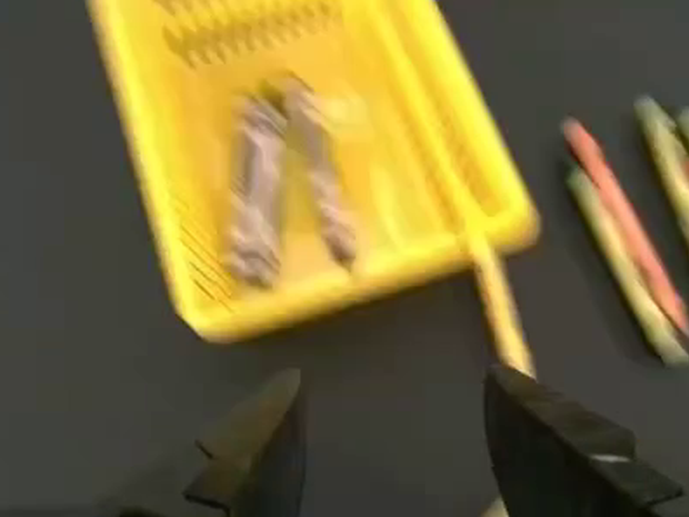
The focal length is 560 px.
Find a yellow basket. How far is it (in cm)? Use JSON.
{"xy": [193, 45], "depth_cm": 24.2}
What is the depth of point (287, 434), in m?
0.087
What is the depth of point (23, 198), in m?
0.238
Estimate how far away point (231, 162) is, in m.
0.241
